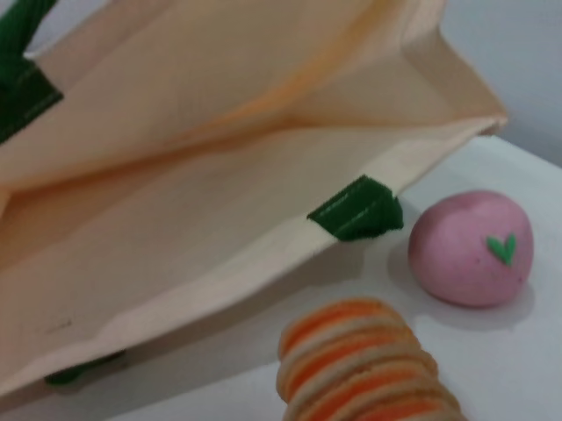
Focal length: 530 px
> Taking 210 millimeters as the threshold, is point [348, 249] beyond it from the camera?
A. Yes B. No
A. Yes
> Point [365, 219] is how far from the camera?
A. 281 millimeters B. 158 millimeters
A. 281 millimeters
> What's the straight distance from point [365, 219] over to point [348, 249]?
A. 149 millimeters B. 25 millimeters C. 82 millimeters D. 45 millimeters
C. 82 millimeters
